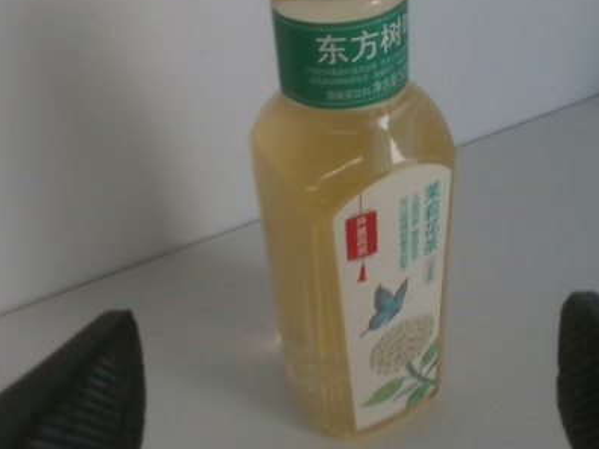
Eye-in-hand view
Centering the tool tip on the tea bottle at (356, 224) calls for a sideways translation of 0.4 centimeters right.
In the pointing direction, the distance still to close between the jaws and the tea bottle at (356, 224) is 9.7 centimeters.
